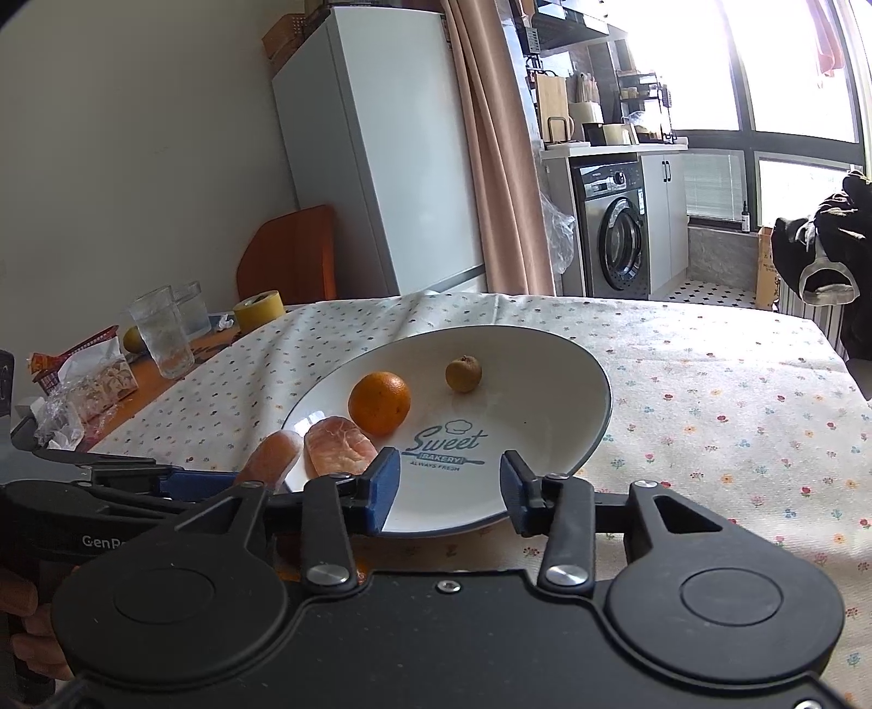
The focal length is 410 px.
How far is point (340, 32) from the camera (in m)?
0.773
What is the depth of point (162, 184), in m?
1.014
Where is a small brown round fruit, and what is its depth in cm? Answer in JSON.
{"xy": [464, 372], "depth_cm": 29.4}
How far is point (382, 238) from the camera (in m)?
1.036
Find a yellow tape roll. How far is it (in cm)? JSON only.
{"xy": [255, 311], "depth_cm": 56.7}
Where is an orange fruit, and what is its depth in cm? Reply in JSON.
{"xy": [380, 402], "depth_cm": 26.5}
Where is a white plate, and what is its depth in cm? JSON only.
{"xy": [540, 402], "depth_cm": 26.9}
